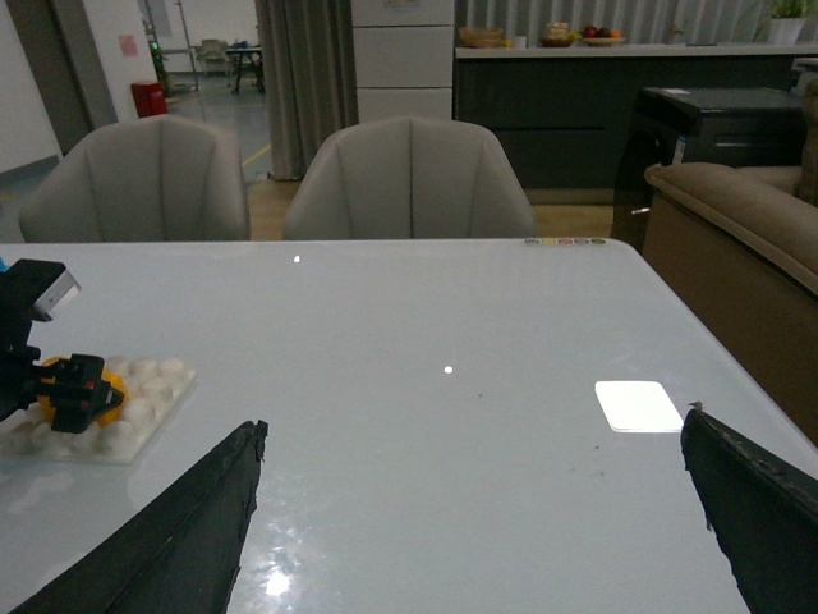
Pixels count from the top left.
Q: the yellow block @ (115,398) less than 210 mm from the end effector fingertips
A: no
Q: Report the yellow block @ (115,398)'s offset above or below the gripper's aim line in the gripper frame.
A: down: 223 mm
